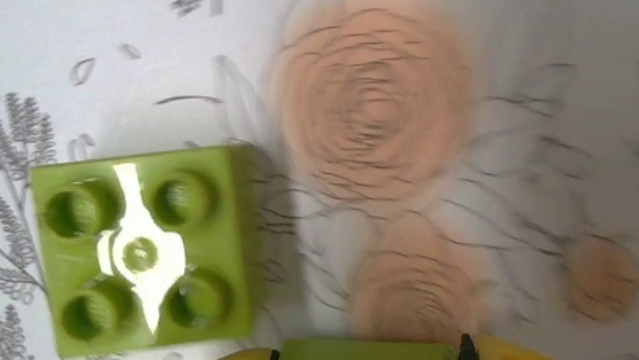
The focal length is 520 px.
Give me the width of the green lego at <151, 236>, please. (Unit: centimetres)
3.5 cm
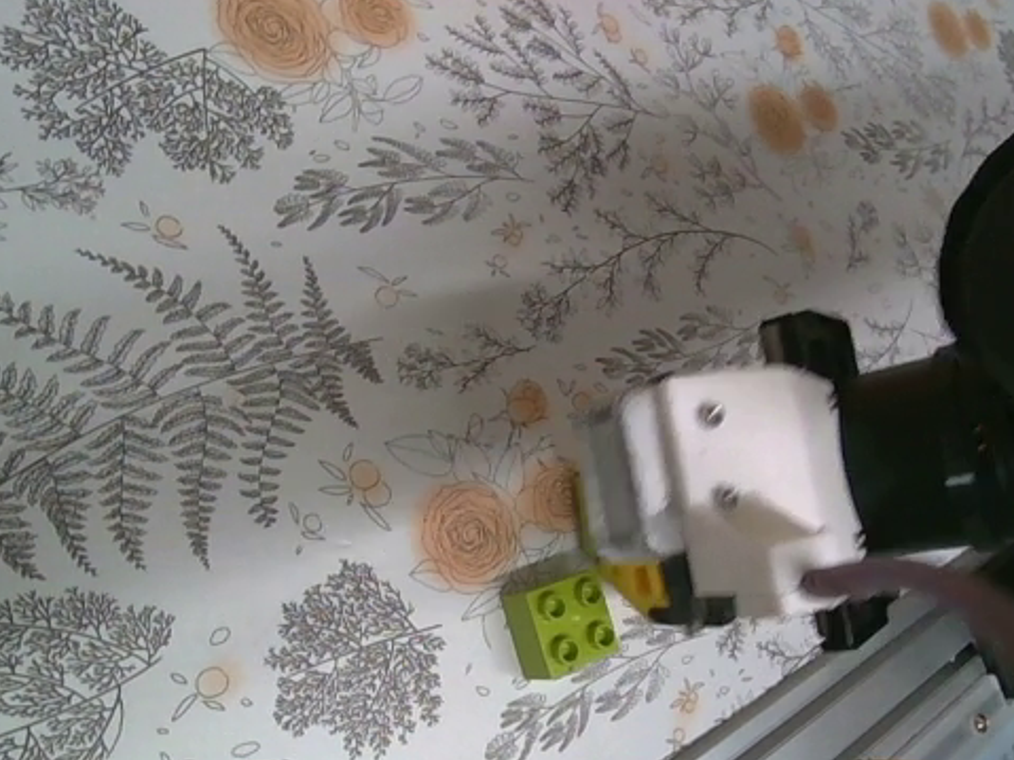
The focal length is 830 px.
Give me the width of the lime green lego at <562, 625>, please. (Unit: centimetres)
3.5 cm
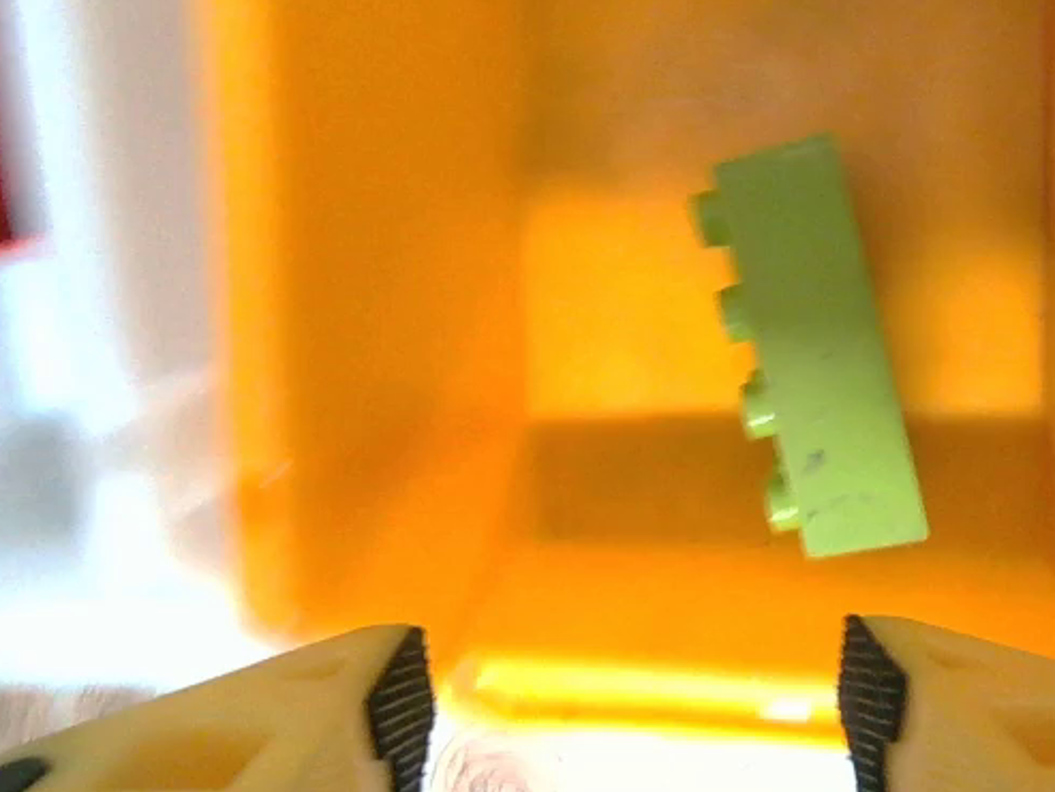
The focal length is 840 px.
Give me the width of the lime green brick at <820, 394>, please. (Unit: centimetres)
1.9 cm
